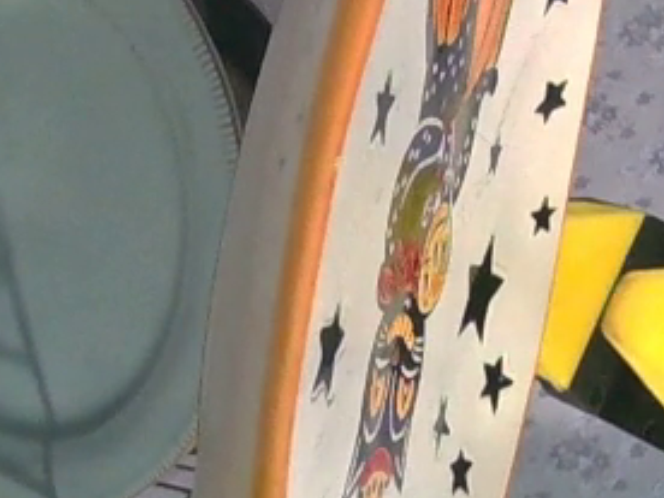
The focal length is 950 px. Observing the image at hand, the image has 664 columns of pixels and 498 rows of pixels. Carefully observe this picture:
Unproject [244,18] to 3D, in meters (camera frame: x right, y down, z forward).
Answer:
(-0.035, -0.090, 0.366)

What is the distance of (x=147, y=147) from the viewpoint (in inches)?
12.40

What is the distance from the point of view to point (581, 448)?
32.75 inches

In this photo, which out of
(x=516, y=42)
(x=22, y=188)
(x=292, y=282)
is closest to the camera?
(x=292, y=282)

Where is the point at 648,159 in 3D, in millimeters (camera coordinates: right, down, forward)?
(265, -75, 838)

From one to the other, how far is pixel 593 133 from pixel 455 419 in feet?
2.233

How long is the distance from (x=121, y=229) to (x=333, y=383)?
0.668 ft

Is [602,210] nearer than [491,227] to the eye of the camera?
No

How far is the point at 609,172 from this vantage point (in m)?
0.851

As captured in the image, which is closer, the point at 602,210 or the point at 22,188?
the point at 602,210

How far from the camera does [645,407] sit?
29.4 cm

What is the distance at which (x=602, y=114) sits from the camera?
858 mm

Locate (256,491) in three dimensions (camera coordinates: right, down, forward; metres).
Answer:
(-0.005, 0.017, 0.065)

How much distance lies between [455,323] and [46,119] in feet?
0.619

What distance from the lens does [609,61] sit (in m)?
0.861

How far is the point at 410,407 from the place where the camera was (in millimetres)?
188

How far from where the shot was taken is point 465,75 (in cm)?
17.3

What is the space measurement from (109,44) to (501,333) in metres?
0.167

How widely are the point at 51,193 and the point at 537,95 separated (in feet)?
0.608

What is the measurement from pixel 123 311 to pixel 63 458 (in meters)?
0.061

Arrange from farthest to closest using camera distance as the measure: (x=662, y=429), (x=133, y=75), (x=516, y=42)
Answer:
(x=133, y=75)
(x=662, y=429)
(x=516, y=42)

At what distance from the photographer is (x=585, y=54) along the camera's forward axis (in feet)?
0.790
